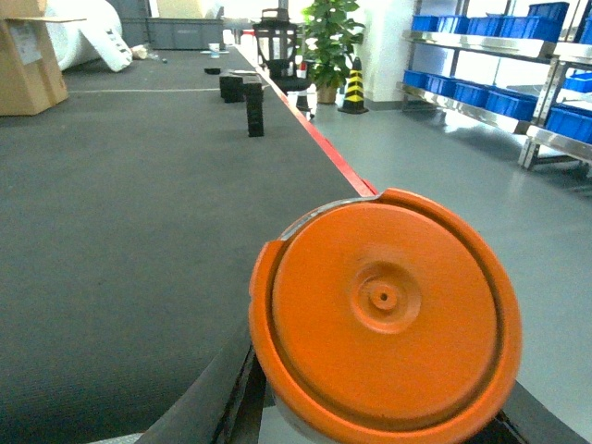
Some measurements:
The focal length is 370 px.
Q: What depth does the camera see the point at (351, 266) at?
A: about 6.8 cm
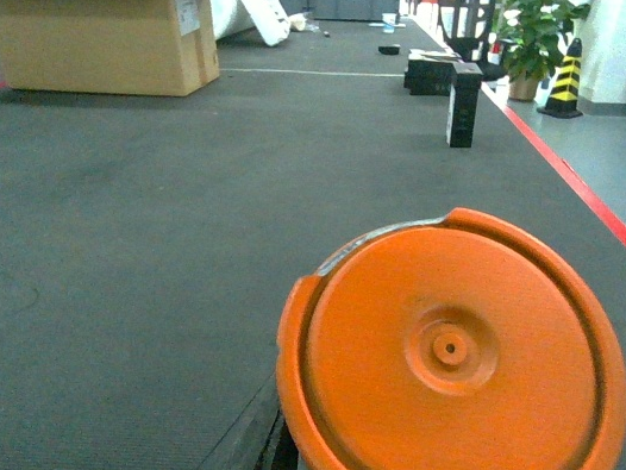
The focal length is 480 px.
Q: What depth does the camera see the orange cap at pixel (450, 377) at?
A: about 6.5 cm
